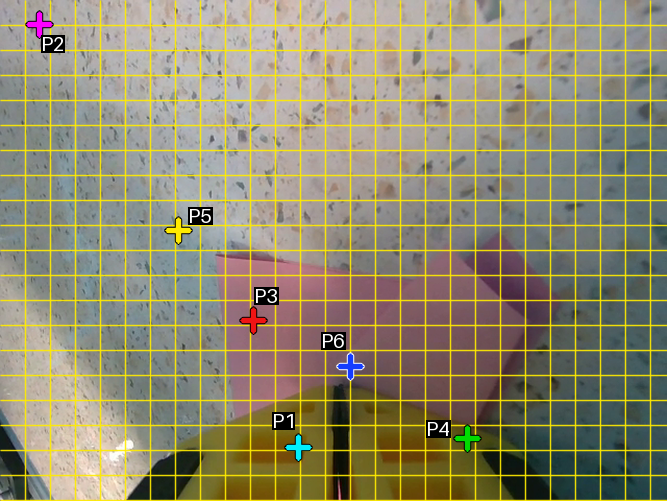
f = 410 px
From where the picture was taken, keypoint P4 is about 66 mm away.
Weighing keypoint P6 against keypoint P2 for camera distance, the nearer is keypoint P6.
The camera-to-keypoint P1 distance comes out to 71 mm.
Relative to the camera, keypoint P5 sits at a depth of 121 mm.
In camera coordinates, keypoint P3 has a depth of 105 mm.
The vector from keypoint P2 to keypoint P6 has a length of 170 mm.
